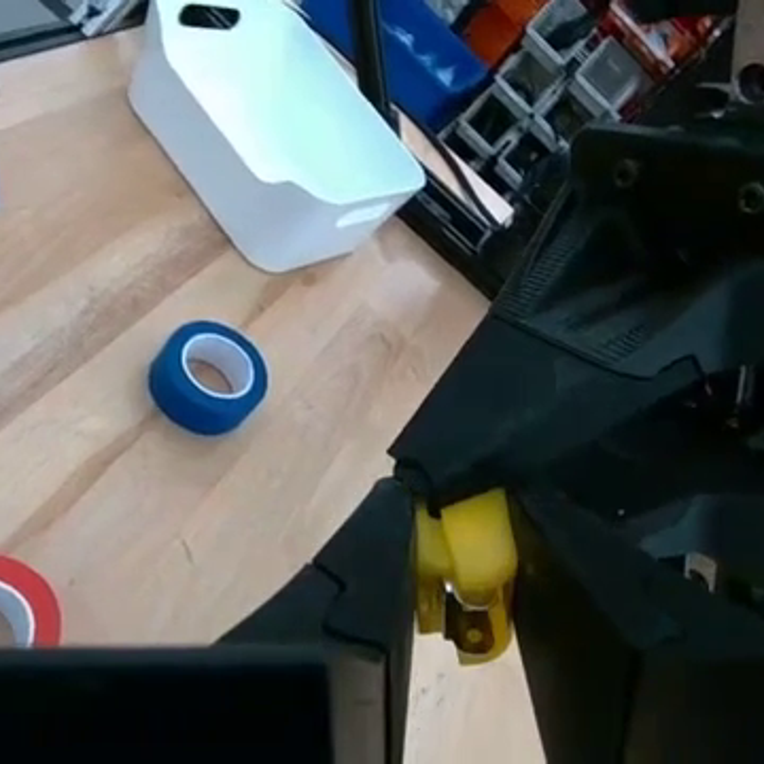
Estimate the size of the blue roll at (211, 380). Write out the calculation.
Physical size ≈ 5.8 cm
Edges: (164, 345), (252, 411)
Apparent size = √((252 − 164)² + (411 − 345)²) = 110 px
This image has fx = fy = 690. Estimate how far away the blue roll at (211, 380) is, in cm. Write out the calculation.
Depth = focal length × physical size / apparent size = 690 × 5.8 / 110 = 36.4 cm
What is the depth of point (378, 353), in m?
0.50
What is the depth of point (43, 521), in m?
0.30
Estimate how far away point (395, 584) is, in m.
0.07
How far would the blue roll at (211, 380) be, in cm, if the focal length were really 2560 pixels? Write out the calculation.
Depth = focal length × physical size / apparent size = 2560 × 5.8 / 110 = 135.0 cm
